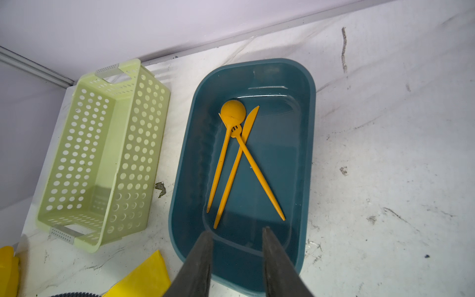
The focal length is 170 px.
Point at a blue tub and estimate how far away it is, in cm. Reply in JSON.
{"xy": [273, 84], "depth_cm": 24.2}
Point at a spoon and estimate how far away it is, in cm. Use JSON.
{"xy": [233, 109], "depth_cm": 26.6}
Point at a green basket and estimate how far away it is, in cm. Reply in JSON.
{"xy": [99, 186], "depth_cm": 38.7}
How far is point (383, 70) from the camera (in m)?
0.213
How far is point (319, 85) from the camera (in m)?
0.241
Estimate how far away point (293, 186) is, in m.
0.220
